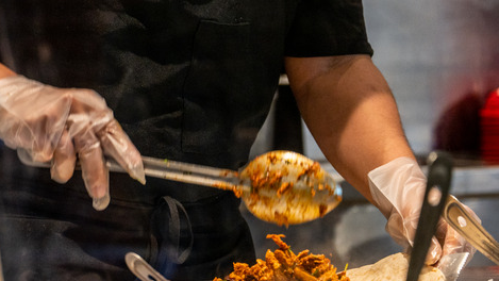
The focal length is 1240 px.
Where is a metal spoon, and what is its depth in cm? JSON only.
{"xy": [255, 182], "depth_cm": 122.3}
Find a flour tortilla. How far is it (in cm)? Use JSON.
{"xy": [366, 279], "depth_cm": 121.8}
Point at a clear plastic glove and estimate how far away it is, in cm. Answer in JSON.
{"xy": [61, 131], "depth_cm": 108.5}
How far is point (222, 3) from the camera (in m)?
1.370
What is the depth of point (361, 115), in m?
1.439
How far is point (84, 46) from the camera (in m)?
1.306
